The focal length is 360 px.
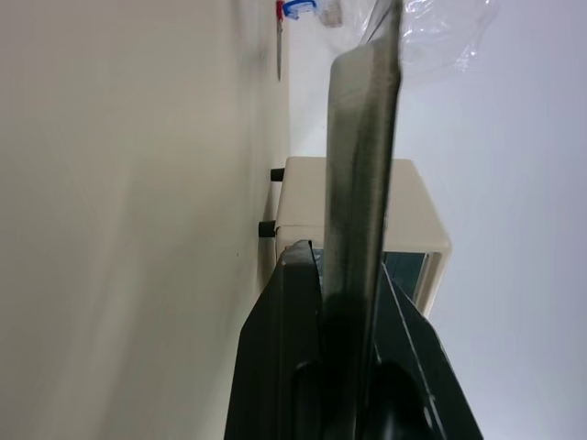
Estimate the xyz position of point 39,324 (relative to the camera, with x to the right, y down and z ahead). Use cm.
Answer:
(-3.6, 1.5, 5.1)

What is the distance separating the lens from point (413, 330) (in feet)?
0.21

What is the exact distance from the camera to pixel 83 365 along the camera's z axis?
6.1cm

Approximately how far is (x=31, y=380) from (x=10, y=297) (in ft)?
0.05

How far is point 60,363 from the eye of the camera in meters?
0.06

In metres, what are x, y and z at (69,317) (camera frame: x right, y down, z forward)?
(-0.036, 0.015, 0.057)

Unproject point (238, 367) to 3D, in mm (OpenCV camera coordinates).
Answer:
(-10, 25, 62)

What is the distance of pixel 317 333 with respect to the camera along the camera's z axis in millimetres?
63

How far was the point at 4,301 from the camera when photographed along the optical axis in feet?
0.16

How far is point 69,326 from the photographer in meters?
0.06

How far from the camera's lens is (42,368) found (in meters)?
0.05

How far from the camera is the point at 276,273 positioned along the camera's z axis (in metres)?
0.07

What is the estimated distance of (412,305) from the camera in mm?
67
